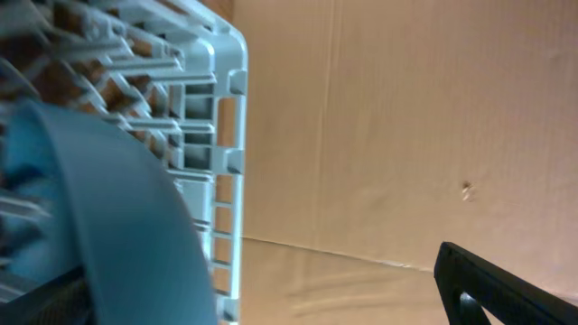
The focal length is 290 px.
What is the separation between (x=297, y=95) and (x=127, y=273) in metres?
0.402

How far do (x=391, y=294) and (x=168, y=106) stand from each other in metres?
0.393

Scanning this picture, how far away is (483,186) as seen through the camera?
371 millimetres

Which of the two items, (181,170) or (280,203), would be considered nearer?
(181,170)

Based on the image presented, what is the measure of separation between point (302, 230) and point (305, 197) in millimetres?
53

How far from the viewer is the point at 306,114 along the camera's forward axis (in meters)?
0.450

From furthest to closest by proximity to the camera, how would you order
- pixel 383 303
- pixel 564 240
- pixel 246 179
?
1. pixel 246 179
2. pixel 383 303
3. pixel 564 240

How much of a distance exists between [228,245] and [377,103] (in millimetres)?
281

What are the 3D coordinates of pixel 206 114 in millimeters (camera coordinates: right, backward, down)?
(-102, -373, -60)

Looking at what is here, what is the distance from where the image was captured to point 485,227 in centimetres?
37.1

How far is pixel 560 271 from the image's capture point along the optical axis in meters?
0.346

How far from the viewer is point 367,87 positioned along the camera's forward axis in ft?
1.371

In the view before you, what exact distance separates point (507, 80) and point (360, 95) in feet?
0.582

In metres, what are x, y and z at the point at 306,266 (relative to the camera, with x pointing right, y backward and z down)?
(0.032, -0.457, 0.165)

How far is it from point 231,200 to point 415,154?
253mm

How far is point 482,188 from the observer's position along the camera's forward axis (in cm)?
37.2

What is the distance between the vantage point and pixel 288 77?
45.9 centimetres

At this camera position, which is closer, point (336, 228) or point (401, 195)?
point (401, 195)

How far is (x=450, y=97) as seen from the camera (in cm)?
38.1

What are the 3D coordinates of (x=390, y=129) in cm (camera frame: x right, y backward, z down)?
(14.5, -40.8, -4.4)

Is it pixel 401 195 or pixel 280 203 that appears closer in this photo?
pixel 401 195

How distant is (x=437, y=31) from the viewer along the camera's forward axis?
384 mm

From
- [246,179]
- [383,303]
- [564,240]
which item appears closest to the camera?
[564,240]
